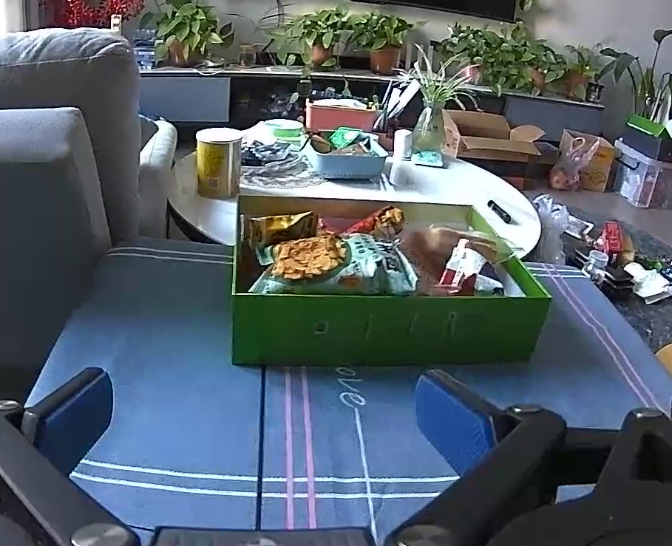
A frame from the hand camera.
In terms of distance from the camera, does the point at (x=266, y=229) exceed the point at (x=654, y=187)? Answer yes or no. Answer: No
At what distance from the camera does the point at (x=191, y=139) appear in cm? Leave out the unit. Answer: 236.9
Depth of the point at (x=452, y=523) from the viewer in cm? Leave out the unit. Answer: 6.7
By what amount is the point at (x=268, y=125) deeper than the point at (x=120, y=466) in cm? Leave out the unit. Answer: 98.3
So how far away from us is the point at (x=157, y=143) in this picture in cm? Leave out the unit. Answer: 95.9
